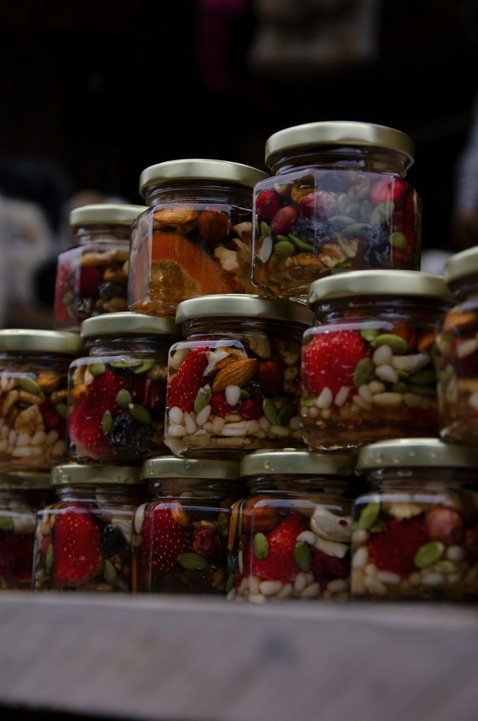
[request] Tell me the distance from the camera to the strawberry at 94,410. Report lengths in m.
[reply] Looks like 0.659m.
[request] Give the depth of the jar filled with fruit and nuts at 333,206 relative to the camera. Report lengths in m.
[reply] Roughly 0.601m from the viewpoint.
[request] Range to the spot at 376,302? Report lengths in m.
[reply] 0.570m from the camera.
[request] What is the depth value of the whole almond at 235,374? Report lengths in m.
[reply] It's about 0.609m away.
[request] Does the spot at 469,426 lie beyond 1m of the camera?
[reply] Nope
